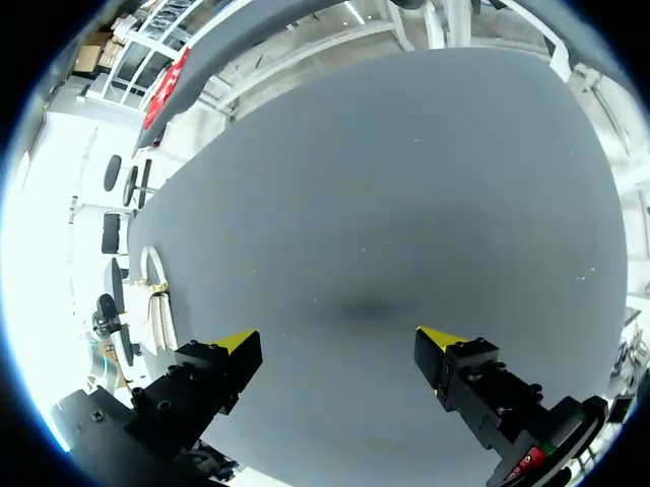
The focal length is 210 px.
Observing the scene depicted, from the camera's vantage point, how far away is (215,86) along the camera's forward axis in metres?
1.232

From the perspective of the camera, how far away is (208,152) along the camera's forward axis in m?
0.303

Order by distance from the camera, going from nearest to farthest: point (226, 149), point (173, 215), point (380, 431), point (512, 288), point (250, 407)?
point (512, 288)
point (380, 431)
point (250, 407)
point (226, 149)
point (173, 215)

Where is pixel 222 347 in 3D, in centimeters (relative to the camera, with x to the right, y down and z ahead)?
(-5.3, 4.5, 8.3)

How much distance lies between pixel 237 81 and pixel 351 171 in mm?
2180

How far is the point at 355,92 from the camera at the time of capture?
0.201 metres

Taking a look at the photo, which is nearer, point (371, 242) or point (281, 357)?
point (371, 242)

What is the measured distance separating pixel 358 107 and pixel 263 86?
1767 millimetres

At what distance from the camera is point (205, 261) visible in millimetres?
282

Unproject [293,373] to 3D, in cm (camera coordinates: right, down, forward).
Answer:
(-5.0, 14.2, 21.6)

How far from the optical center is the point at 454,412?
14.6cm

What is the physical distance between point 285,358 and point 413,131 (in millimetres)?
279

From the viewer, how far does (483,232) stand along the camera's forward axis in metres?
0.152

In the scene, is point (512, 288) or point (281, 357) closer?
point (512, 288)

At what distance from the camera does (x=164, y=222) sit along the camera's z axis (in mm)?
363

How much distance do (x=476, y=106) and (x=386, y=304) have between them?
226 millimetres

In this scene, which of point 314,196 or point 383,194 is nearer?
point 383,194

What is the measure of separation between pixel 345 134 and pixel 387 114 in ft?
0.165

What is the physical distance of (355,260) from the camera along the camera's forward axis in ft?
0.640

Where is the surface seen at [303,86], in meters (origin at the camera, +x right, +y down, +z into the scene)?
(-0.047, -0.229, 0.232)

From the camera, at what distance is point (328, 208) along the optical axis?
0.681 ft

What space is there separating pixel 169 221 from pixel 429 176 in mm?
471

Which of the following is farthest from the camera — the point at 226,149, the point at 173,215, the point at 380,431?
the point at 173,215
